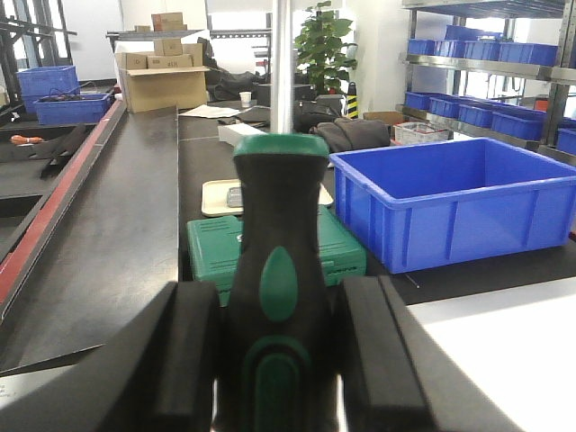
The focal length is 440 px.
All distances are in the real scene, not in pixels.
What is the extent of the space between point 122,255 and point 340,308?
0.95 m

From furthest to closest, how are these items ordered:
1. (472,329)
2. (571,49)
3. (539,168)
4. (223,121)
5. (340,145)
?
1. (571,49)
2. (223,121)
3. (340,145)
4. (539,168)
5. (472,329)

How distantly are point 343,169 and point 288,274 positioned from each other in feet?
3.15

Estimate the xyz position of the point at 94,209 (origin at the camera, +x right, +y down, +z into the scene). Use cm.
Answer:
(-50.9, 3.2, 124.0)

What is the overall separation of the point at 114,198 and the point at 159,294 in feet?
4.19

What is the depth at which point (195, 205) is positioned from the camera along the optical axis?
4.208ft

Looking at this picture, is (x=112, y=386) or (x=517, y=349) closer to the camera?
(x=112, y=386)

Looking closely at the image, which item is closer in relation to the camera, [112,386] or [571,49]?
[112,386]

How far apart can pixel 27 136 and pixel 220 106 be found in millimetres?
1076

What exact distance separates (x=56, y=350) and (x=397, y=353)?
75.8 centimetres

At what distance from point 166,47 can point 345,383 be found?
8.840ft

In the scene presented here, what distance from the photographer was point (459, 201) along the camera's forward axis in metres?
0.88

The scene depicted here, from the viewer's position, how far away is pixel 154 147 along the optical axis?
1804 mm

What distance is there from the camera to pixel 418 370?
0.251 ft

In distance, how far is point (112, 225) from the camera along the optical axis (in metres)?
1.13

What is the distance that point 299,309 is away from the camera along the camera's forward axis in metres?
0.10

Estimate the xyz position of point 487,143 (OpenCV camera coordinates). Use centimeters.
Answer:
(57.1, -14.9, 122.0)

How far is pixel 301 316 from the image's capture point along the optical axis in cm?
10.2

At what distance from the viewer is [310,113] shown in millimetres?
2021

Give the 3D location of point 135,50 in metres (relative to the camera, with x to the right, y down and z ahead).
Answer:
(-0.869, -0.897, 2.719)

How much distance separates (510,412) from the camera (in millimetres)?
622

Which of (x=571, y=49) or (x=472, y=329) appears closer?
(x=472, y=329)

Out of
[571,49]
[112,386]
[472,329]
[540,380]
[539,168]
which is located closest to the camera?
[112,386]
